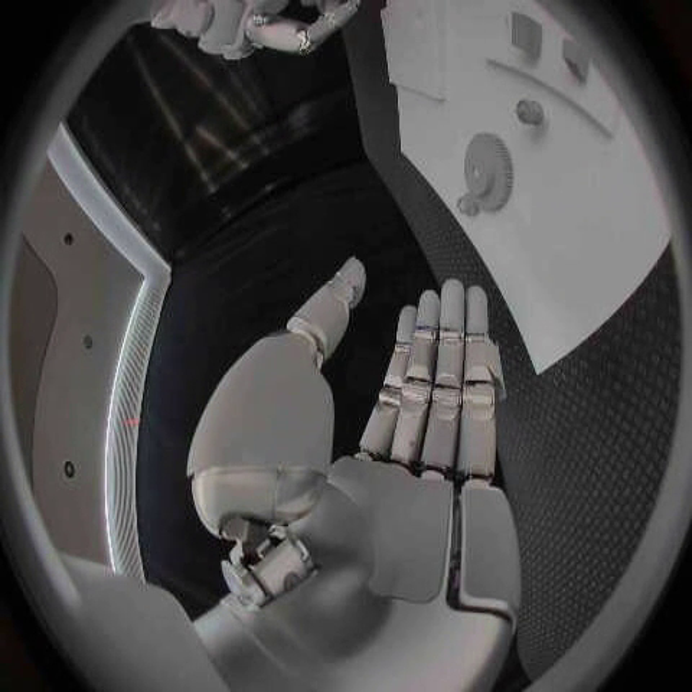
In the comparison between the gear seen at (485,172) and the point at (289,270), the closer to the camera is the gear seen at (485,172).
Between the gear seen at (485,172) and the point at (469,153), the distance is 2.8 cm.
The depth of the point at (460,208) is 17.2 cm.
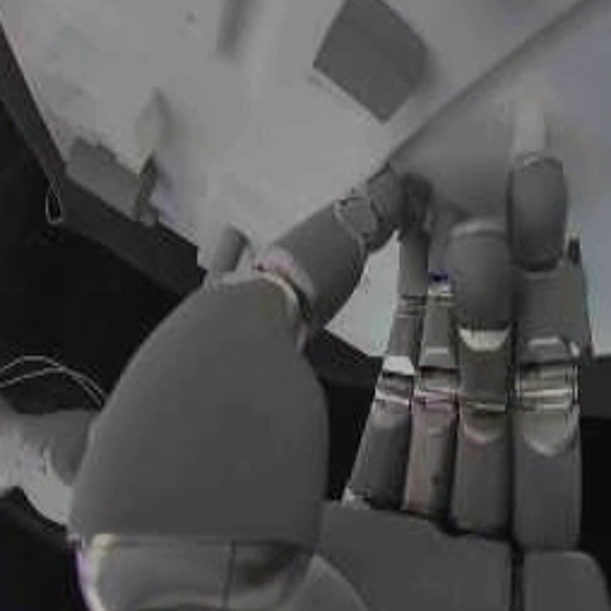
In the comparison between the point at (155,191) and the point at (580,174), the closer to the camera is the point at (580,174).
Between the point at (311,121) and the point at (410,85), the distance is 5.2 cm.
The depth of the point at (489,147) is 8.7 cm.
